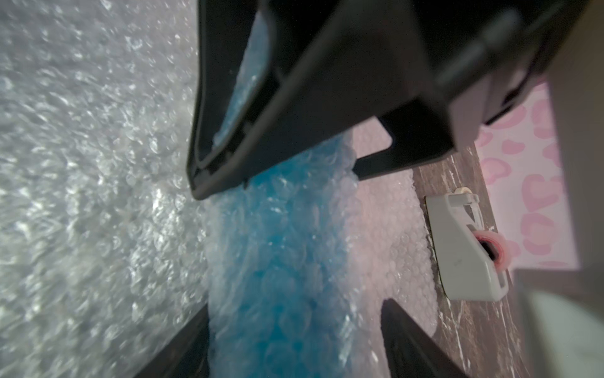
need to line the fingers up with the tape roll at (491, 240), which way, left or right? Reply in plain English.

The tape roll at (491, 240)? right.

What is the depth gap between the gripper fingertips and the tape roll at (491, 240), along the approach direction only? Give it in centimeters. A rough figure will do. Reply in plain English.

Roughly 13 cm ahead of the tips.

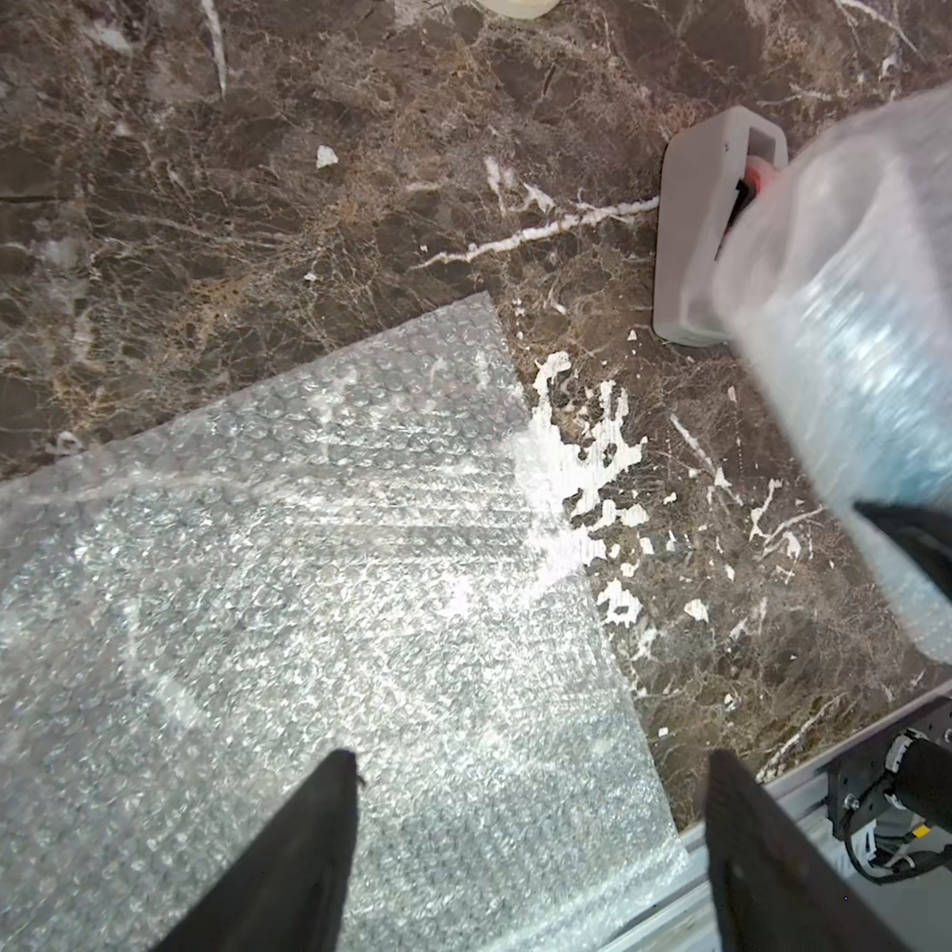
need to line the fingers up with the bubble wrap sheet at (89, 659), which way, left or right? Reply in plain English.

The bubble wrap sheet at (89, 659)? left.

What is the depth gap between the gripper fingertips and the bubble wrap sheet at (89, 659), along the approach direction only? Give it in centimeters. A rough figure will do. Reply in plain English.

Roughly 10 cm ahead of the tips.

